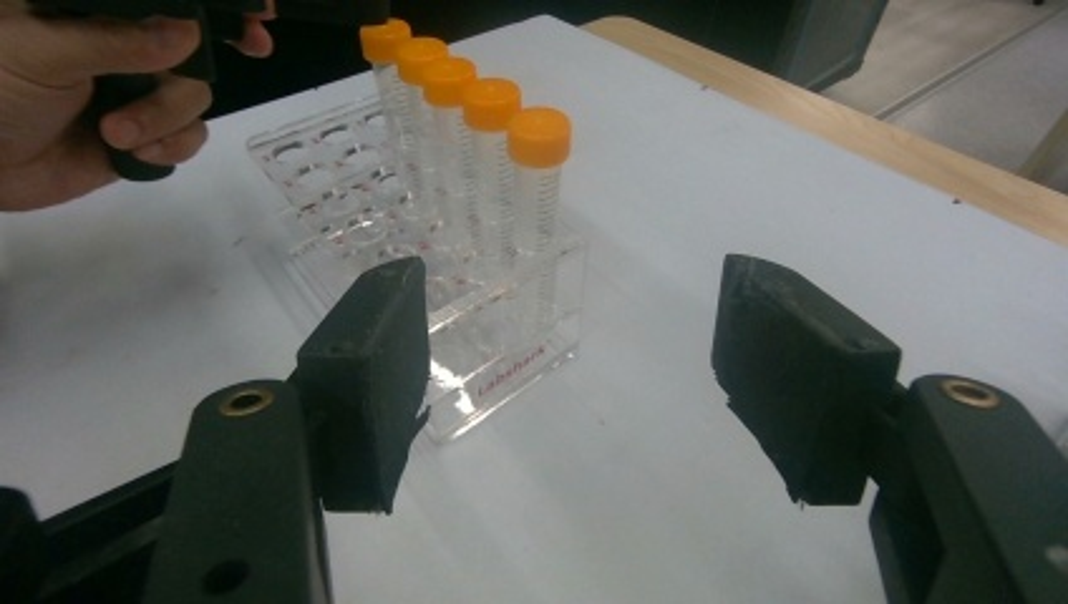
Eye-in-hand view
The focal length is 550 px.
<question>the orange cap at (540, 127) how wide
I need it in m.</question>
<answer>About 0.019 meters.</answer>
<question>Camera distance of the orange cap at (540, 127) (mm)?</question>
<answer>About 174 millimeters.</answer>
